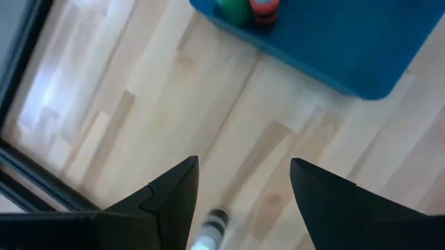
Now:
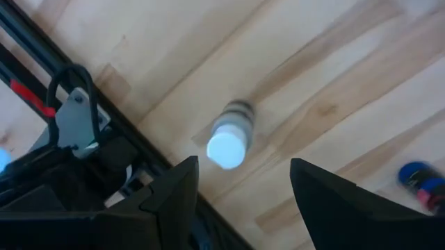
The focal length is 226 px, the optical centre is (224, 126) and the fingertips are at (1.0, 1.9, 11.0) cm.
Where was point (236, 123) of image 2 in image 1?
[208, 234]
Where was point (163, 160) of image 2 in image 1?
out of view
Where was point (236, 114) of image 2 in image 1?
[209, 226]
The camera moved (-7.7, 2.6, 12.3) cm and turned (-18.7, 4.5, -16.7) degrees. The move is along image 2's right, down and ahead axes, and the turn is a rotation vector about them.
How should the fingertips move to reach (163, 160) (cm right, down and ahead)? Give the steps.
In image 1: out of view, so can't triangulate
Estimated depth ≈ 27.5 cm
Right of the camera = (x - centre x) · depth / focal length = (163 - 224) · 27.5 / 226 = -7.4 cm
Down from the camera = (y - centre y) · depth / focal length = (160 - 126) · 27.5 / 226 = 4.1 cm
From the fingertips = (right, down, depth) - fingertips = (-7.4, 4.1, 27.5) - (1.0, 1.9, 11.0) = (-8.4, 2.2, 16.5) cm
Would the fingertips close on that exact spot? no
